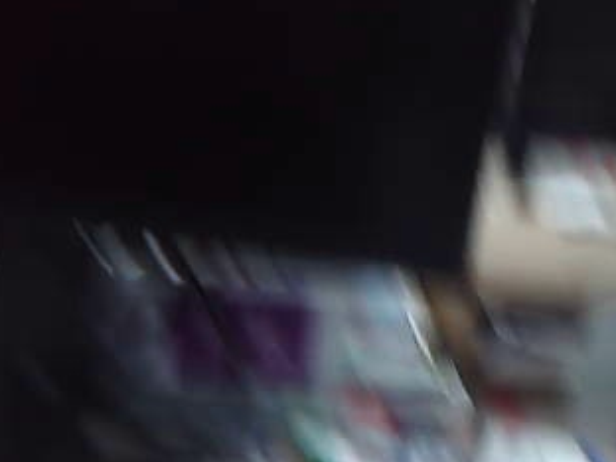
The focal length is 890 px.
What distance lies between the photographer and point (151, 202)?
1.605 feet

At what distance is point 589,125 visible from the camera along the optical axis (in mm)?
840

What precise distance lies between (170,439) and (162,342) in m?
0.081

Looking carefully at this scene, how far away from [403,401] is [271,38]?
43.0cm

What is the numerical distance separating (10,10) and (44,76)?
3.3 cm

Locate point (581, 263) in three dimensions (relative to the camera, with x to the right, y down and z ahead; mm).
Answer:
(268, 32, 860)

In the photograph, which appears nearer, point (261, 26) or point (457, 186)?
point (261, 26)

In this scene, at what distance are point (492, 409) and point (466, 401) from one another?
54 mm

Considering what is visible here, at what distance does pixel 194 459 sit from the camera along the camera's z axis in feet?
2.398

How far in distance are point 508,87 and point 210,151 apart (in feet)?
0.513

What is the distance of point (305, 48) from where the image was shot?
44.6 cm

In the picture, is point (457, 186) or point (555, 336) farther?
point (555, 336)

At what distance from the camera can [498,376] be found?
0.826 meters

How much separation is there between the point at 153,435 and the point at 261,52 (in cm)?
38.1

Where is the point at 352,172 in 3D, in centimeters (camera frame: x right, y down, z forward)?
(2.4, -3.1, 47.4)

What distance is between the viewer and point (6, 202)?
49.3 cm

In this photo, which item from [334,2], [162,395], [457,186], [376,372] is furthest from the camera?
[376,372]

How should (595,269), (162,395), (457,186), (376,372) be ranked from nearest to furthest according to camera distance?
(457,186)
(162,395)
(376,372)
(595,269)

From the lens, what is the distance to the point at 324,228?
0.489 meters

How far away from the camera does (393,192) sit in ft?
1.567

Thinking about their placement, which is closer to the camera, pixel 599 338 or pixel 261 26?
pixel 261 26

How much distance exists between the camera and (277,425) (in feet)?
2.456

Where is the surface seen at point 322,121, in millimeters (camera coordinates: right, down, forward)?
(8, -56, 462)
